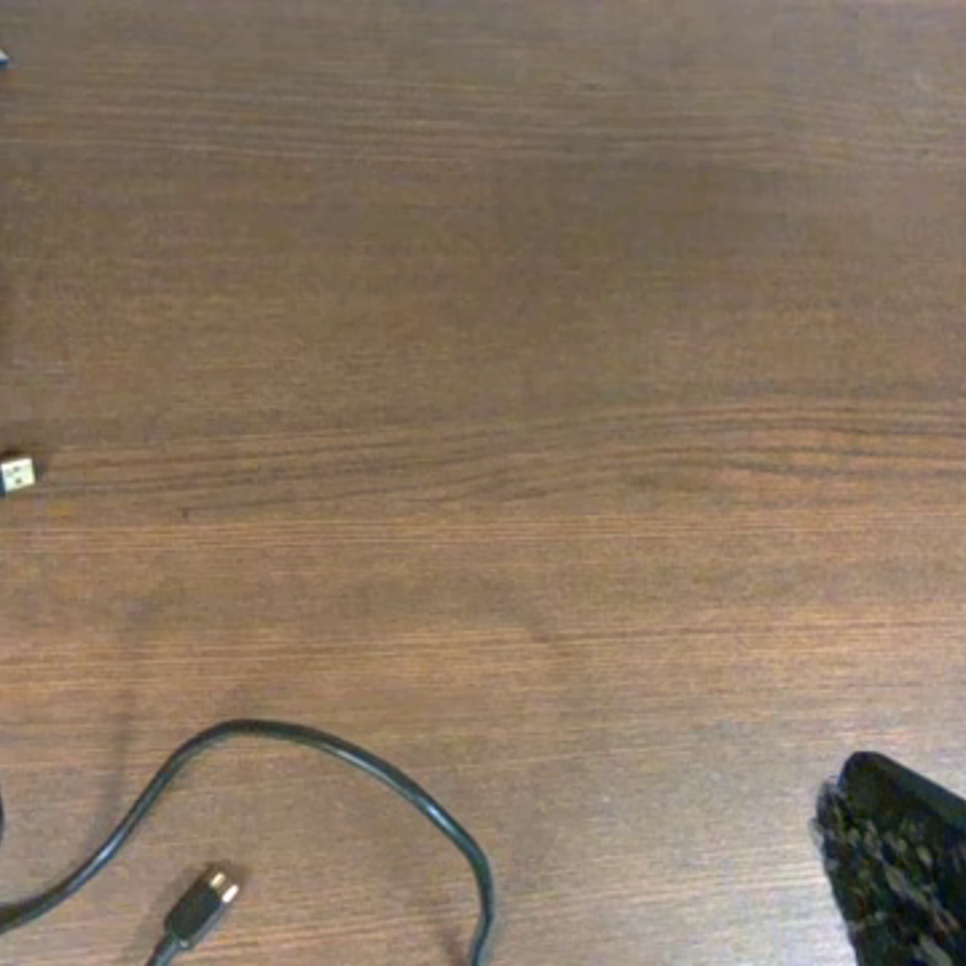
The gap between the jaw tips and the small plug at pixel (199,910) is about 27.3 centimeters.
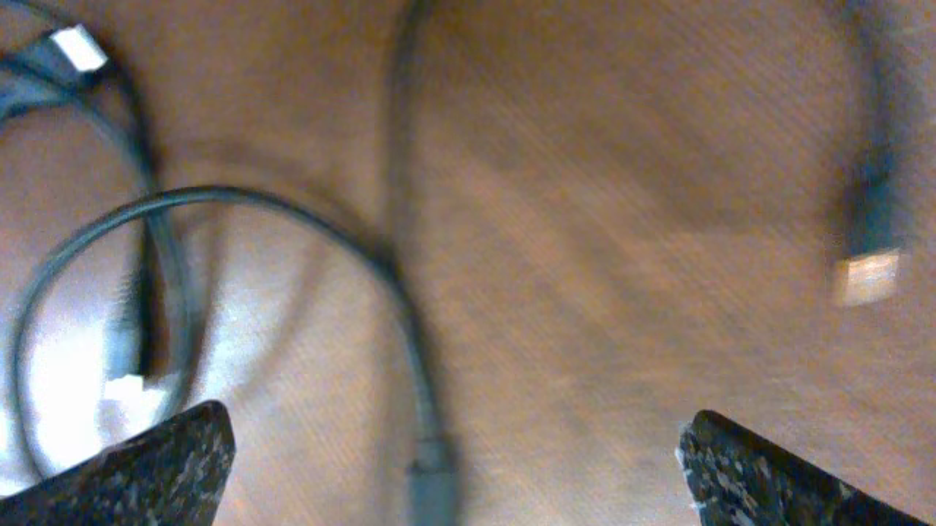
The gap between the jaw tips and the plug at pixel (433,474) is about 7.6 centimeters.
